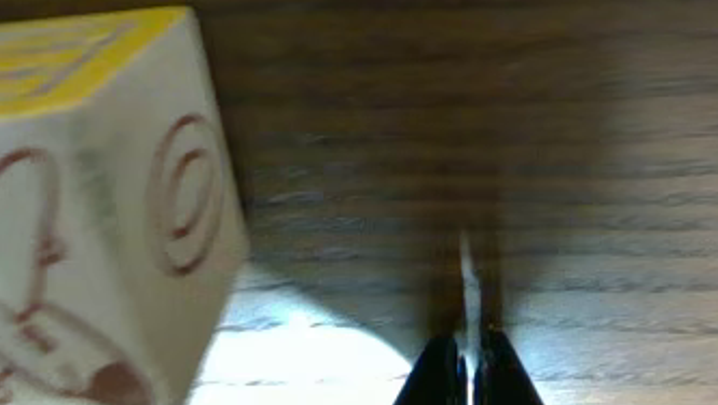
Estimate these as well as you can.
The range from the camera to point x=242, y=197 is 88 mm.
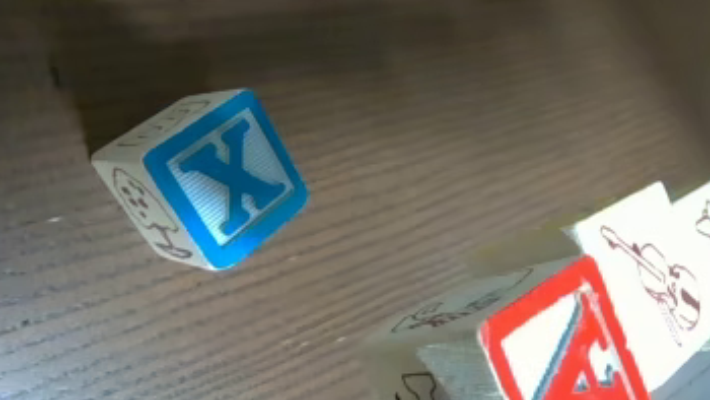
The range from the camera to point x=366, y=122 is 207 mm.
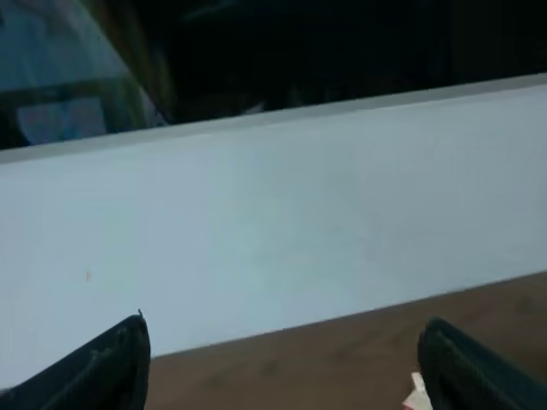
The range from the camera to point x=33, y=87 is 563 mm.
